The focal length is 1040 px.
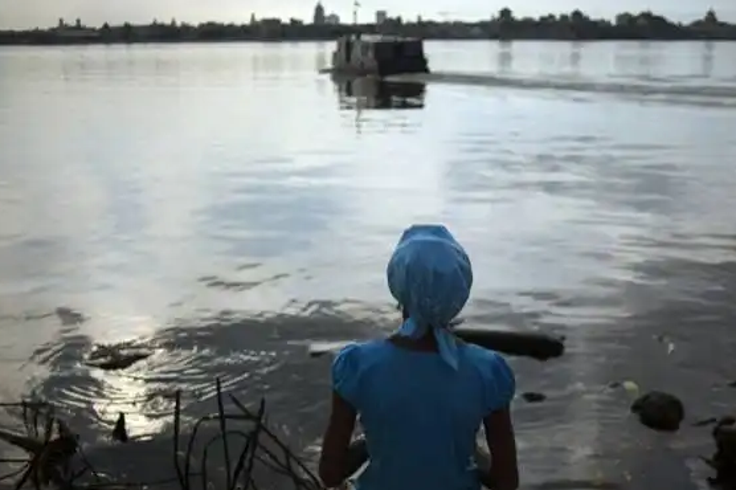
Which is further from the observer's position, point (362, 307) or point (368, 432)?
point (362, 307)

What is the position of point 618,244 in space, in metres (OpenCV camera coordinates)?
(2.08, -0.01, 8.56)

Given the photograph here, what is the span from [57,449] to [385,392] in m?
2.51

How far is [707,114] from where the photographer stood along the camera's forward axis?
850 inches

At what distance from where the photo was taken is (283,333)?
6.21 meters

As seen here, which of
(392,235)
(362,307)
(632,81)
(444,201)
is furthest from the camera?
(632,81)

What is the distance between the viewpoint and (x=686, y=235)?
890cm

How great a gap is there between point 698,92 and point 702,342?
2426 cm

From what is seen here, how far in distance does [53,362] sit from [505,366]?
171 inches

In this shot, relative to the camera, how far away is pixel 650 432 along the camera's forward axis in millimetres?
4629

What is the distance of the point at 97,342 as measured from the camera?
6143 millimetres

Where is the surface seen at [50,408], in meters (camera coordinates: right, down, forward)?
(-1.23, 0.64, 4.12)

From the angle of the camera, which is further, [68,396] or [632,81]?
[632,81]

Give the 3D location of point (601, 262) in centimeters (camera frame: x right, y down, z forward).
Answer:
(179, 14, 790)

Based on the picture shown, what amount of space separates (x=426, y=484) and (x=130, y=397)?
350 cm

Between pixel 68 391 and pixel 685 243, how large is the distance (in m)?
5.32

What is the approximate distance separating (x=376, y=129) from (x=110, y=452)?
15.8m

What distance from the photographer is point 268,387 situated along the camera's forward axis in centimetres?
532

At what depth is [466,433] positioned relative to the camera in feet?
6.35

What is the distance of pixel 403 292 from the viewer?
1.86 meters

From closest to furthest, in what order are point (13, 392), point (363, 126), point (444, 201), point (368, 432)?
point (368, 432) → point (13, 392) → point (444, 201) → point (363, 126)

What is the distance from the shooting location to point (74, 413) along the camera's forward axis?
16.4ft

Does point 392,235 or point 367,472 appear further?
point 392,235
